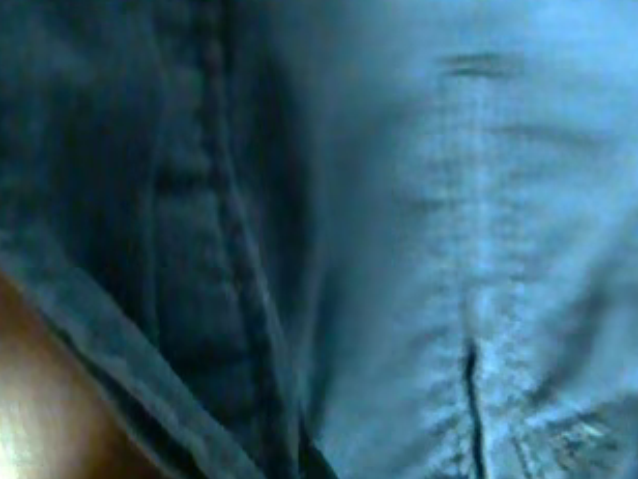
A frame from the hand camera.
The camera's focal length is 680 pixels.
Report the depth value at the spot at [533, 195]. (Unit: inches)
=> 6.4 in
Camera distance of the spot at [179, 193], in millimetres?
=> 125 mm
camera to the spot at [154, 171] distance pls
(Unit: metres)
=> 0.122 m
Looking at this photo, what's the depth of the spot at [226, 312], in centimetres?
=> 12.9 cm
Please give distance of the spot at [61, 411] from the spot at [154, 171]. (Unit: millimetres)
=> 46 mm
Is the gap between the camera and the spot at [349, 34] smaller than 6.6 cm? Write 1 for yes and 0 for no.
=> 0
